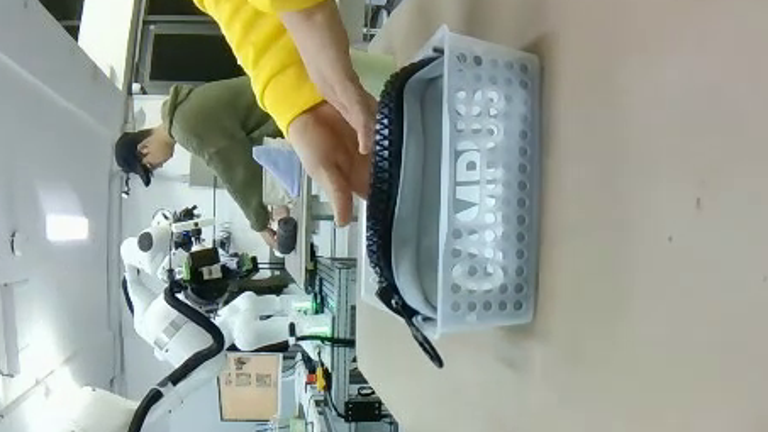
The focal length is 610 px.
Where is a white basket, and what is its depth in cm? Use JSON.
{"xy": [484, 256], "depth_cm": 42.7}
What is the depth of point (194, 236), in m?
1.048
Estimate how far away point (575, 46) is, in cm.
37.4
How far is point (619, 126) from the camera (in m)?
0.329
